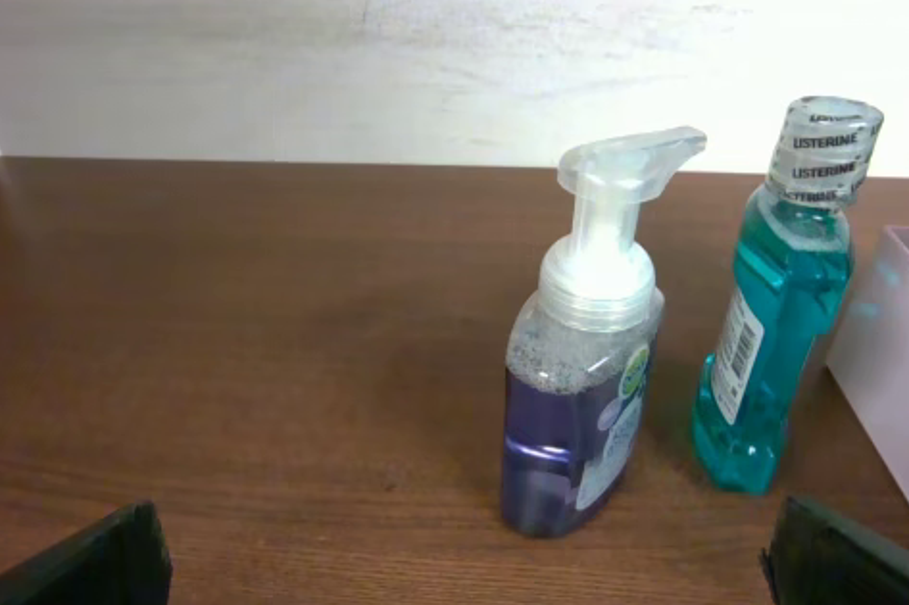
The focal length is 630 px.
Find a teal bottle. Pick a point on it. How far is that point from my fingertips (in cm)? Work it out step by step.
Where the fingertips would meet: pixel (470, 533), depth ~ 9.5 cm
Teal bottle: pixel (794, 242), depth ~ 23.3 cm
Forward = object depth - fingertip depth = 23.3 - 9.5 = 13.8 cm
Right of the fingertips ~ 12.0 cm
Down from the fingertips ~ -6.0 cm
Straight-line distance = sqrt(forward**2 + right**2 + down**2) = sqrt(13.8**2 + 12.0**2 + (-6.0)**2) = 19.2 cm
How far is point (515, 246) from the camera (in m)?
0.484
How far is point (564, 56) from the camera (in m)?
0.558
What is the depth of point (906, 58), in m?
0.532
